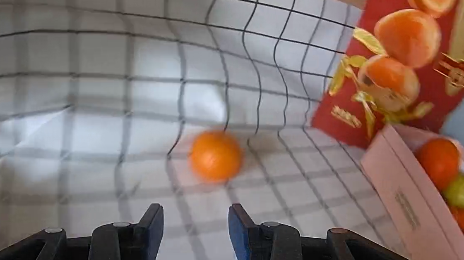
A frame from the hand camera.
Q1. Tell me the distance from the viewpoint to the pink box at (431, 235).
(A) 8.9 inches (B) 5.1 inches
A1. A

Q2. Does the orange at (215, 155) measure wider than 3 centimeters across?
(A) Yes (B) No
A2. A

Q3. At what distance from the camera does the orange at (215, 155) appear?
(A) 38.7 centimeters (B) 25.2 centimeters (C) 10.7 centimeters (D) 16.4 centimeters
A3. B

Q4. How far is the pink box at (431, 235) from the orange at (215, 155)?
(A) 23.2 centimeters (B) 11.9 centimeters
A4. A

